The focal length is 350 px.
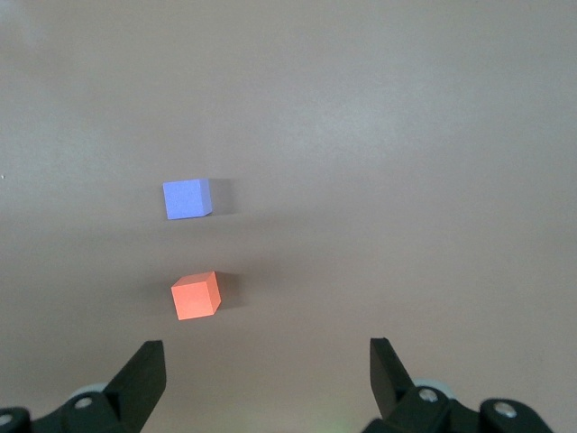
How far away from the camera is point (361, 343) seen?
2.165 ft

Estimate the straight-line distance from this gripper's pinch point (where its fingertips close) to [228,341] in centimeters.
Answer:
54.3

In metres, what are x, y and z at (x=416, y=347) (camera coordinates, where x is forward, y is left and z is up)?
(0.659, -0.238, -0.246)

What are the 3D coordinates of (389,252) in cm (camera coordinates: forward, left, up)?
(63.0, -17.9, -6.2)

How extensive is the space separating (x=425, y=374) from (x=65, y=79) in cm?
84.6

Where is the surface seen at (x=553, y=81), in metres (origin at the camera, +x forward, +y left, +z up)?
(0.576, -0.437, 0.227)

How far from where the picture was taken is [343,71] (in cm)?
58.2

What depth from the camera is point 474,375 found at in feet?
2.182

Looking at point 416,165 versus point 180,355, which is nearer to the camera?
point 416,165

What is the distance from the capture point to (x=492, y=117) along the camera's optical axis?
0.588 m

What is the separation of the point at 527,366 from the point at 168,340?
690 mm

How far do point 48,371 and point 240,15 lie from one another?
0.757 metres

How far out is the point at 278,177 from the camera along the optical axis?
24.14 inches

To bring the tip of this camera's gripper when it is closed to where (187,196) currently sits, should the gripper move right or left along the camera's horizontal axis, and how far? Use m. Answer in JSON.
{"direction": "left", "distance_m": 0.153}

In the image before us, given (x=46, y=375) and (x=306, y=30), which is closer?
(x=306, y=30)

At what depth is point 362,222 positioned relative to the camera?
0.623 metres

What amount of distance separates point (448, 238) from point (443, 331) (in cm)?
17.9

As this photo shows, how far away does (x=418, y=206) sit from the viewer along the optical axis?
24.23 inches

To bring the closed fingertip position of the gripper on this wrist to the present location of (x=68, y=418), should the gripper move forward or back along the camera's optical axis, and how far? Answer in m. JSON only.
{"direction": "back", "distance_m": 0.067}

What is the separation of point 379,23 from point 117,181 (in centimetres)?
52.3

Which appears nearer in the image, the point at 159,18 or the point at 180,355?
the point at 159,18

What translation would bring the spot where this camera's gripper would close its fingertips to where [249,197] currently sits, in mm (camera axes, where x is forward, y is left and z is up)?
(456, 63, 97)

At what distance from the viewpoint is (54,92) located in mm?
597

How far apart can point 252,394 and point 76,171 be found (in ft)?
1.750

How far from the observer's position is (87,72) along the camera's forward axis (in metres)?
0.591
